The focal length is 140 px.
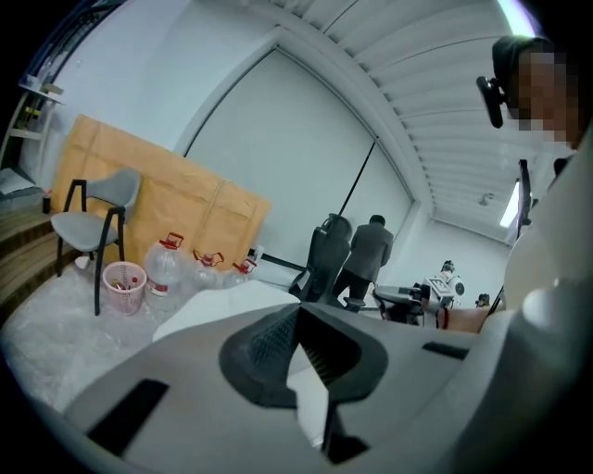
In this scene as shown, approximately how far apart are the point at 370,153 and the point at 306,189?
1.017 meters

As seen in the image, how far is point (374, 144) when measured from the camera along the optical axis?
1429 millimetres

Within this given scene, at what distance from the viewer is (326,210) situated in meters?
1.430

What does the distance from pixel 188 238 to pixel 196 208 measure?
0.662 feet

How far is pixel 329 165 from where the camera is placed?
4.194 ft

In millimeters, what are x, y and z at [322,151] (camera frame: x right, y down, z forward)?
(273, -813, 1203)

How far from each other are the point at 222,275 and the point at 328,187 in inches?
47.92

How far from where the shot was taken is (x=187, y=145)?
2.435ft

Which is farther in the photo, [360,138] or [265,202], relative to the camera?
[360,138]

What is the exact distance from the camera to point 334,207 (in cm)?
146.3

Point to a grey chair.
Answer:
[92,208]

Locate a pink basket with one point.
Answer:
(124, 284)

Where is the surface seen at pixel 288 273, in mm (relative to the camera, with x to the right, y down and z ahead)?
(-57, 374, 1350)

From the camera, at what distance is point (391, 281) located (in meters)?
2.419

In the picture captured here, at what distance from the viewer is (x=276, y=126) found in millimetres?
968

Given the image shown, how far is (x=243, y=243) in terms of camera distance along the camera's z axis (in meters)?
0.956

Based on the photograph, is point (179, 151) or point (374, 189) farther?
point (374, 189)

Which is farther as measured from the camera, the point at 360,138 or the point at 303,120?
the point at 360,138

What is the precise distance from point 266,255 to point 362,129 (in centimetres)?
178.6
